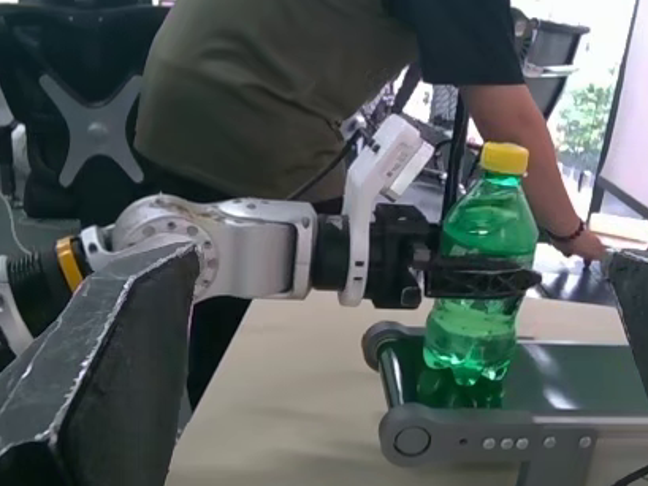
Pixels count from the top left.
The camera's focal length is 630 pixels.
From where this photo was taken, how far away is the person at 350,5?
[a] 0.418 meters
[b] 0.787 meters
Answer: [b]
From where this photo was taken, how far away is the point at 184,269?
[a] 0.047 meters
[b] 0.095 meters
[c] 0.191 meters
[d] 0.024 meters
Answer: [b]
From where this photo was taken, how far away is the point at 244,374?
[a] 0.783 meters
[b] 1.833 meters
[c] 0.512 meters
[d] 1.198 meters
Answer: [c]
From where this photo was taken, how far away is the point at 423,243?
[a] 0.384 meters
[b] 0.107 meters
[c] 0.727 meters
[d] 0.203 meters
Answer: [a]
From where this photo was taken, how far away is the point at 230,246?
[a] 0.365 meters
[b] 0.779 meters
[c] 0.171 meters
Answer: [a]
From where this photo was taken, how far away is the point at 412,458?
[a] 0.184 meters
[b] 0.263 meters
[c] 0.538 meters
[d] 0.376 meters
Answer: [d]
